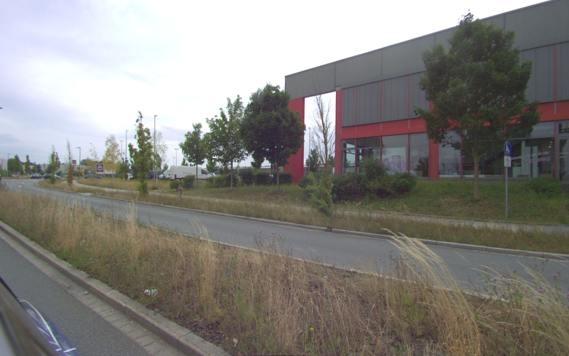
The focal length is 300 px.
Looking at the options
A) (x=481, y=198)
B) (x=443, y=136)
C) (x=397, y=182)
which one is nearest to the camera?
(x=481, y=198)

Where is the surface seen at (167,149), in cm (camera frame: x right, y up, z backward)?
(-1350, 323, -3543)

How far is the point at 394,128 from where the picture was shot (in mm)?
23722

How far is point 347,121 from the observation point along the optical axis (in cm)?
2631

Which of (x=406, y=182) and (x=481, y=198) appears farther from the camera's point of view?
(x=406, y=182)

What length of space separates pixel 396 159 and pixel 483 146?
9.43 meters

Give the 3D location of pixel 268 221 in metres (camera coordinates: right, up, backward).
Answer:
(-0.45, -1.68, -11.56)

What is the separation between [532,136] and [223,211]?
63.1ft

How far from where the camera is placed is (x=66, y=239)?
20.8 ft

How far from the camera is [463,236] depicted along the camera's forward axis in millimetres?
8571

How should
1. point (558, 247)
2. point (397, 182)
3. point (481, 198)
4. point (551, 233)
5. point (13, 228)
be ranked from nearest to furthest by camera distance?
point (558, 247) → point (13, 228) → point (551, 233) → point (481, 198) → point (397, 182)

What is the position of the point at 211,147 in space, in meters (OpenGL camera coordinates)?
(-5.99, 2.50, -25.82)

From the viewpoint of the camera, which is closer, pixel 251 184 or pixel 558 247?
pixel 558 247

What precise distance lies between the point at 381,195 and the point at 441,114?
17.7 ft

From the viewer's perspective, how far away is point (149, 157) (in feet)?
69.5

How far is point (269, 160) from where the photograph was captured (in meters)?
22.5

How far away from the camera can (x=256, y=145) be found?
70.1 ft

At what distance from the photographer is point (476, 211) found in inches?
531

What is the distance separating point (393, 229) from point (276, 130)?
1291 cm

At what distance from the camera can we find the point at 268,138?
20.5 meters

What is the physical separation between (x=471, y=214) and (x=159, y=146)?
3199cm

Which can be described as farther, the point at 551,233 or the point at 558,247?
the point at 551,233

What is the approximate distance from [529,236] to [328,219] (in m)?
5.78
